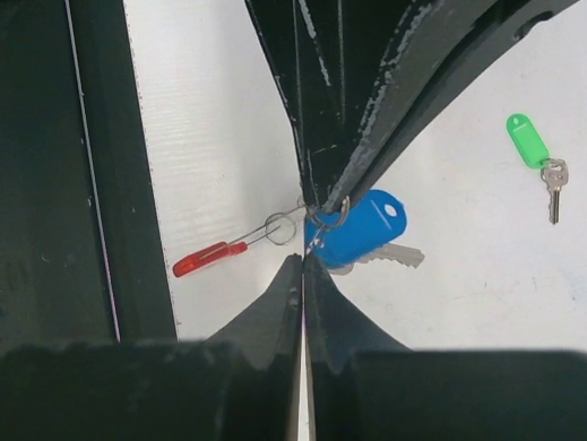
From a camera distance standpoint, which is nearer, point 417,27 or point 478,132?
point 417,27

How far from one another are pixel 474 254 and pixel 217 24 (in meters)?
0.254

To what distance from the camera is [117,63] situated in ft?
0.980

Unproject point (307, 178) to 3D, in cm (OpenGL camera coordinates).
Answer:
(0.5, 1.4, -14.5)

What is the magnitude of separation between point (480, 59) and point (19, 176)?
0.273 metres

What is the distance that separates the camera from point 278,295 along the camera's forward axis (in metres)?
0.106

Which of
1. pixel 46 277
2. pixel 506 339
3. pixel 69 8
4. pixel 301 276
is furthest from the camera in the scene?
pixel 506 339

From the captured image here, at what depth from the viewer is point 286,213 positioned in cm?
30.6

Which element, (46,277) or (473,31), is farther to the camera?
(46,277)

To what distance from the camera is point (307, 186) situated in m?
0.147

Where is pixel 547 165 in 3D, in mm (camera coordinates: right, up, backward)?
(205, 44, -347)

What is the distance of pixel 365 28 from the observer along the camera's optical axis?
104 millimetres

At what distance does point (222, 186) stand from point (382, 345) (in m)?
0.236

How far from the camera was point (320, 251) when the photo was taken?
0.160 meters

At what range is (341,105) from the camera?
4.70 inches

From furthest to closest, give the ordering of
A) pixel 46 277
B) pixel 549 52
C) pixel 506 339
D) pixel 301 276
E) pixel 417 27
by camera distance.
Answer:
pixel 549 52 > pixel 506 339 > pixel 46 277 > pixel 301 276 > pixel 417 27

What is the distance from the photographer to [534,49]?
36.3 cm

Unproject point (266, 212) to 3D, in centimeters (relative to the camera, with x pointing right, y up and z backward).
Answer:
(-1.8, 0.6, -30.4)

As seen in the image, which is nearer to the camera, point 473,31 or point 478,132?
point 473,31

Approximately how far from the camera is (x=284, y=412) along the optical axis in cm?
5.4

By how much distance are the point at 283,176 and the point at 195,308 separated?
10.6 cm

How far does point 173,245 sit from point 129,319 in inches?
2.09

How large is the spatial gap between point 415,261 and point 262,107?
156 millimetres
